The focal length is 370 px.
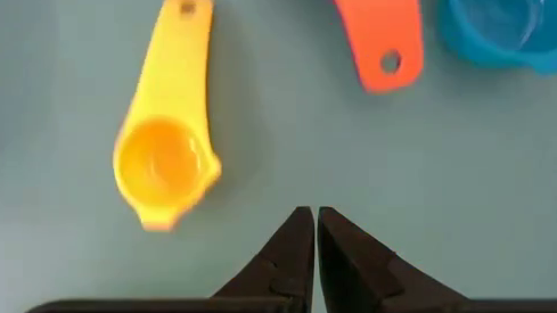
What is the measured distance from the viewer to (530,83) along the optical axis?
0.20 meters

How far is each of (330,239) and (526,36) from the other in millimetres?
182

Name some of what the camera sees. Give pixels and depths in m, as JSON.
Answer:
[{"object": "yellow cup", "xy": [166, 155], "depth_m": 0.198}]

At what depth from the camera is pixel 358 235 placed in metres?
0.09

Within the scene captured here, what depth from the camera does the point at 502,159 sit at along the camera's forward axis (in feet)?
0.66

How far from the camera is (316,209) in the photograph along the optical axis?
20.8 centimetres

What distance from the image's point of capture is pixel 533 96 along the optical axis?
201 millimetres

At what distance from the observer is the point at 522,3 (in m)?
0.20

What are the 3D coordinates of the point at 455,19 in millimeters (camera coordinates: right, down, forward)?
(83, -64, 171)

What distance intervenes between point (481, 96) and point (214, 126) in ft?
0.49

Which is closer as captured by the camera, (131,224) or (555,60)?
(555,60)

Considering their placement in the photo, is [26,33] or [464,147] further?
[26,33]

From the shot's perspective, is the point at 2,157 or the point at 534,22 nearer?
the point at 534,22

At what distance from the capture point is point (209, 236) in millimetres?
213

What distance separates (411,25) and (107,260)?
8.10 inches

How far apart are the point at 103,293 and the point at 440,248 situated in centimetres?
19.7

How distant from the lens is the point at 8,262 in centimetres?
22.3

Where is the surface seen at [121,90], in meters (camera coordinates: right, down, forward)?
(-0.094, -0.039, 0.220)
